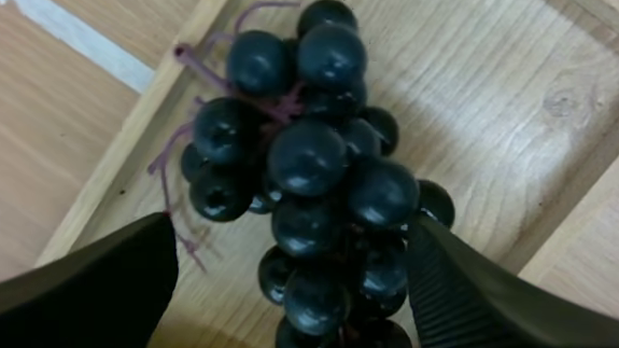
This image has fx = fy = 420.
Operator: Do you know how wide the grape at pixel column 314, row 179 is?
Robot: 2.1 cm
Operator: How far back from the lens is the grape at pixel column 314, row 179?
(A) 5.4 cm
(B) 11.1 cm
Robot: B
